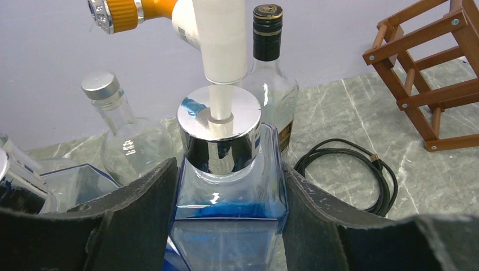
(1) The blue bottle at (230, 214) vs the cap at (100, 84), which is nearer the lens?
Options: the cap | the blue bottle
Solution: the blue bottle
